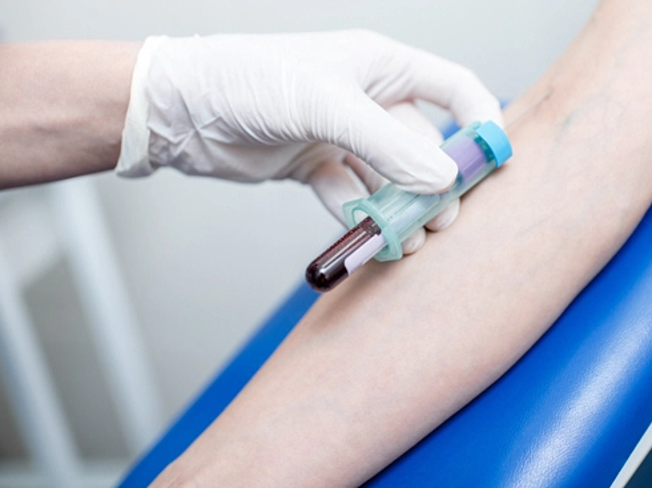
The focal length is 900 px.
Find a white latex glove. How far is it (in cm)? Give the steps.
Position in the image: (300, 113)
Edge pixels: (129, 103), (499, 121)
Size in the image = √((499 - 129)² + (121 - 103)²) = 370 px
Actual size ≈ 15.7 cm
Depth = focal length · actual size / size in the image = 900 · 15.7 / 370 = 38.2 cm
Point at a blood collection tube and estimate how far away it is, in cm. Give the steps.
Position in the image: (407, 209)
Edge pixels: (309, 283), (503, 132)
Size in the image = √((503 - 309)² + (283 - 132)²) = 246 px
Actual size ≈ 9.3 cm
Depth = focal length · actual size / size in the image = 900 · 9.3 / 246 = 34.0 cm
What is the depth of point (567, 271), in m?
0.340
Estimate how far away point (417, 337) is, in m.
0.337
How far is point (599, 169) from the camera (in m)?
0.351
